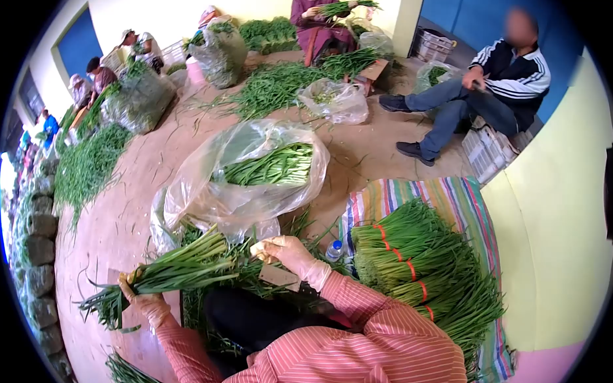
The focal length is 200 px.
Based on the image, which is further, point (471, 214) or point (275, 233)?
point (471, 214)

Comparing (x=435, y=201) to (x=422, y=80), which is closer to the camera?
(x=435, y=201)

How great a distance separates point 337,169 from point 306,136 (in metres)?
0.413

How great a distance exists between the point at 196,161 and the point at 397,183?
100.3 cm

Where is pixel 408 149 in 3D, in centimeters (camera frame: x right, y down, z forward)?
(63.5, -26.5, 113.3)

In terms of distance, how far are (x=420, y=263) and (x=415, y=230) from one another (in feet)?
0.641

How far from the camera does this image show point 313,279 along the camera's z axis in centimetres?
37.1

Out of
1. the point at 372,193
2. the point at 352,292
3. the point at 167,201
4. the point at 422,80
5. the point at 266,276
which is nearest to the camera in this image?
the point at 352,292

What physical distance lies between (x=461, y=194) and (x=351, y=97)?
3.228 feet

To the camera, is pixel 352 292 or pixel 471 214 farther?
pixel 471 214

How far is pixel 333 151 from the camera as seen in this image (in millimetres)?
1177

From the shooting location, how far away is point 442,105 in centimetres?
84.2

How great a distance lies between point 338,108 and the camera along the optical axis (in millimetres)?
1230

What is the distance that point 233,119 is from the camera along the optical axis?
1354mm

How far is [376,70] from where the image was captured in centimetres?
121.6

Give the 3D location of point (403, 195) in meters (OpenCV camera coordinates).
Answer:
(0.532, 0.021, 1.026)

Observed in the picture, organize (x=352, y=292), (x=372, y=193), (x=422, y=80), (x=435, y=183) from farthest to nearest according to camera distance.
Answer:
(x=422, y=80)
(x=435, y=183)
(x=372, y=193)
(x=352, y=292)

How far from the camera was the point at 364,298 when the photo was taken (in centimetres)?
34.0

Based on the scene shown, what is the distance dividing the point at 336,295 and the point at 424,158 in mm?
1088

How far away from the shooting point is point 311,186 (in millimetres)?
741

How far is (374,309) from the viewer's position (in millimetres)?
324

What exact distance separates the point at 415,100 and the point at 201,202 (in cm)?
125.9

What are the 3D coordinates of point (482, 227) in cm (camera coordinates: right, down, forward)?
(109.3, 21.9, 88.3)
